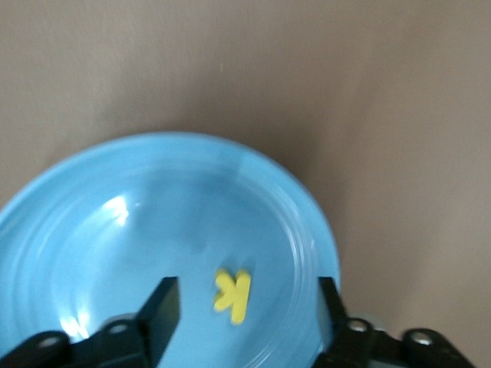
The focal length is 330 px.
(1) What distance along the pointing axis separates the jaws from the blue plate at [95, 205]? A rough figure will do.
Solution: 2 centimeters more.
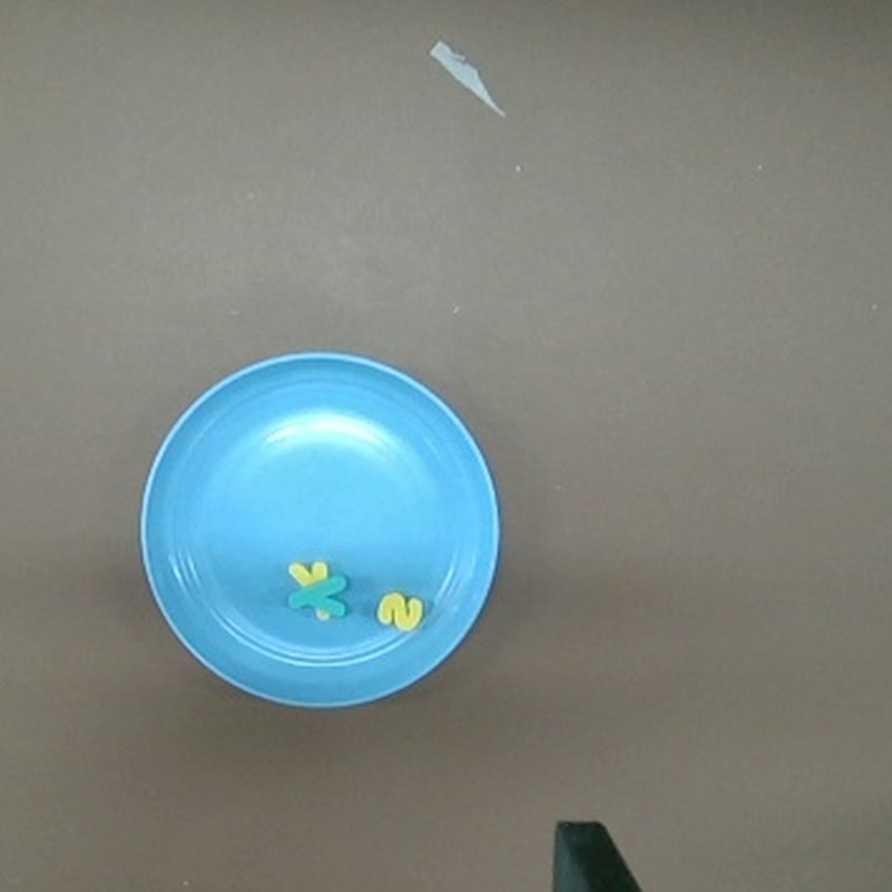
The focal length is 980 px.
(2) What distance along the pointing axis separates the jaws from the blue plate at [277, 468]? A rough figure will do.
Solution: 39 centimeters more.
